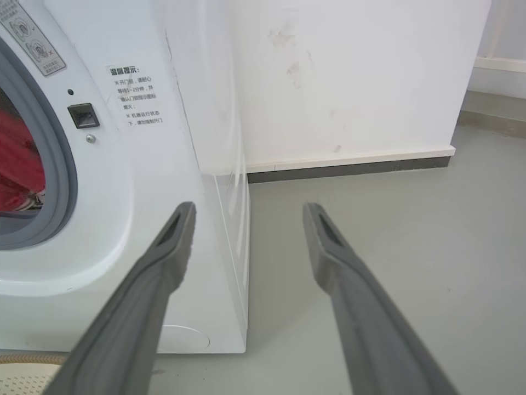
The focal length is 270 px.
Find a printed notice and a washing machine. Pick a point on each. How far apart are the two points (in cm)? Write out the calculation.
Printed notice: pixel (133, 83), depth ≈ 21.6 cm
Washing machine: pixel (108, 70), depth ≈ 21.1 cm
Gap in the image plane ≈ 1.9 cm
Depth gap = 21.6 - 21.1 = 0.5 cm
Straight-line distance = √(gap in the image plane² + depth gap²) = √(1.9² + 0.5²) = 2.0 cm
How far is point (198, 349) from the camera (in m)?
0.51
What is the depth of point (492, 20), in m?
1.07
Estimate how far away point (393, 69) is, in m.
0.76
